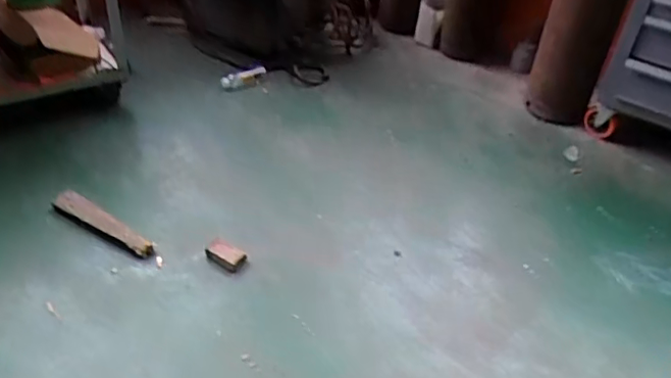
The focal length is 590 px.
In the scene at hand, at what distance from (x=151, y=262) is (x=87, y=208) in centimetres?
33.1

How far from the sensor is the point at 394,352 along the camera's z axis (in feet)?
5.096

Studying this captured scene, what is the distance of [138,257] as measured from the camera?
6.025 ft

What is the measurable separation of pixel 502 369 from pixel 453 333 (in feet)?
0.518

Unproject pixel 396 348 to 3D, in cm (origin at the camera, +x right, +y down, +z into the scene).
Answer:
(15.9, 41.9, 156.2)

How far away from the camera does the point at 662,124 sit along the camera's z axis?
238.7cm

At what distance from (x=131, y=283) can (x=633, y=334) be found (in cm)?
142.1

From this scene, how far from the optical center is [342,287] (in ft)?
5.704

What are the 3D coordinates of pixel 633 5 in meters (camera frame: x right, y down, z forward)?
(0.964, -0.592, 1.923)

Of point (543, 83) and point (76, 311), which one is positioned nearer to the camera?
point (76, 311)

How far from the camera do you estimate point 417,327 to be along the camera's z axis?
163.4 cm

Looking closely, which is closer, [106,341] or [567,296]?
[106,341]

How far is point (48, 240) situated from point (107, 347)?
554mm

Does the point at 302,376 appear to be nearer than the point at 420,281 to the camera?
Yes

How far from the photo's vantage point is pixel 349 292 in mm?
1727

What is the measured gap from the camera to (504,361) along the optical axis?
5.066ft

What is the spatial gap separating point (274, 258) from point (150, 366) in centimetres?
48.0

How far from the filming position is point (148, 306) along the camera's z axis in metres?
1.627

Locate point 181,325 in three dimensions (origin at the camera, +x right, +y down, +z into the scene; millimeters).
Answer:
(-409, 360, 1574)

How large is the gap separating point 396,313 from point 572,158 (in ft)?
3.285

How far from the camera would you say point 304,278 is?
175.1 cm

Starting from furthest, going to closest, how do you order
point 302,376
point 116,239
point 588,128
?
point 588,128 > point 116,239 > point 302,376

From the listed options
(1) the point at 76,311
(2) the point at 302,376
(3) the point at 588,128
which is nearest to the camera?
(2) the point at 302,376
